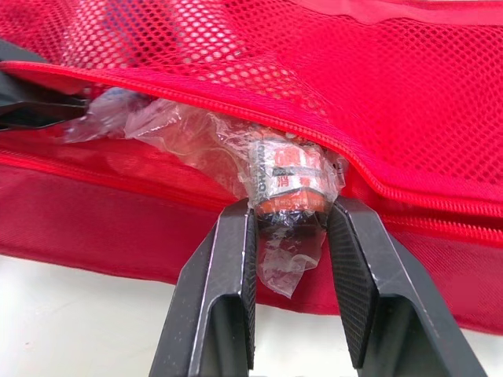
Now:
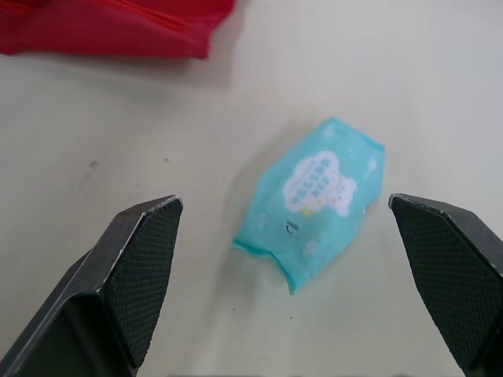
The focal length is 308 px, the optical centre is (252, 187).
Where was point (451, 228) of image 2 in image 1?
on the gripper
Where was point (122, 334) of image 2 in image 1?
on the gripper
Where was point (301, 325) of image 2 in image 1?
out of view
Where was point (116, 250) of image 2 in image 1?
on the gripper
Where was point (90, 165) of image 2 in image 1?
out of view
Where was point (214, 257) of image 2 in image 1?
out of view
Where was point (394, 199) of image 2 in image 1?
on the gripper
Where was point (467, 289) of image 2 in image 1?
on the gripper
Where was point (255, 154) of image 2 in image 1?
out of view
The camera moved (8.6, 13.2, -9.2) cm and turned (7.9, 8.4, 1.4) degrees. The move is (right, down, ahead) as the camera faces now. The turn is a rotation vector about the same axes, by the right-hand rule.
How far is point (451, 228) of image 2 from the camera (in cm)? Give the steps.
Same point in image 1: it moves with the camera, so can't triangulate
Estimated depth ≈ 7.1 cm
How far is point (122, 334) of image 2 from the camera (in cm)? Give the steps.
Same point in image 1: it moves with the camera, so can't triangulate
Estimated depth ≈ 6.1 cm
